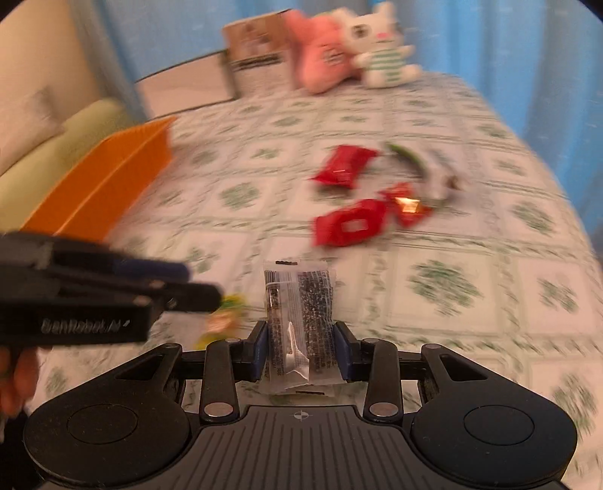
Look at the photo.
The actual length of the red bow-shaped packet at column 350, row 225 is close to 5.9 centimetres.
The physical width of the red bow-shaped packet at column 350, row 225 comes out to 2.9 centimetres.
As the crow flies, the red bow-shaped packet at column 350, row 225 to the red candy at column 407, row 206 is 5.3 centimetres.
